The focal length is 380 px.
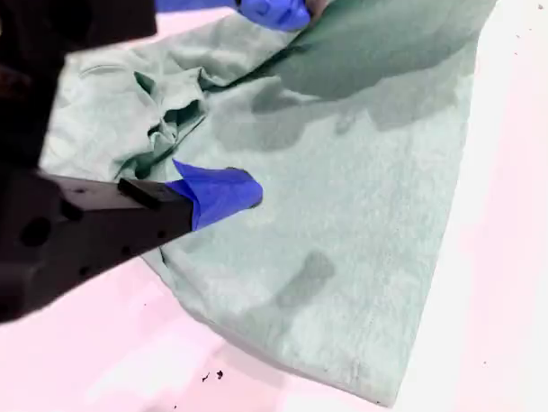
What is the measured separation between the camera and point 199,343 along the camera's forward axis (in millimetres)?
173

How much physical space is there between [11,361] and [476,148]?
0.809ft

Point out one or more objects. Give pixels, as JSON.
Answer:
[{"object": "tshirt", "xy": [363, 218]}]

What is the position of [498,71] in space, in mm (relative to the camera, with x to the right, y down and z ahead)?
(110, -72, 187)

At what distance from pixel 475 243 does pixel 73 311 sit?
0.19 meters

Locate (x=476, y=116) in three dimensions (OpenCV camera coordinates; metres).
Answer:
(0.095, -0.046, 0.179)

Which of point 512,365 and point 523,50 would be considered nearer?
point 512,365

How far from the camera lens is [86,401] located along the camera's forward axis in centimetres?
17.8

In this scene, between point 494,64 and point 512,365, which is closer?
point 512,365

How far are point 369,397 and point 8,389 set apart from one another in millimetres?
168

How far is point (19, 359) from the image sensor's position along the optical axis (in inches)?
7.88

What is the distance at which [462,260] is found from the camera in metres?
0.15

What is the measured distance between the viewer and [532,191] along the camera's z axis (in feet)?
0.52

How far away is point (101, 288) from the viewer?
0.664ft

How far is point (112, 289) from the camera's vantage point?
20.0 cm

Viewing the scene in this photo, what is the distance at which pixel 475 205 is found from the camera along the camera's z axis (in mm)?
162

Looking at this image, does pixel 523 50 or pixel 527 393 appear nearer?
pixel 527 393
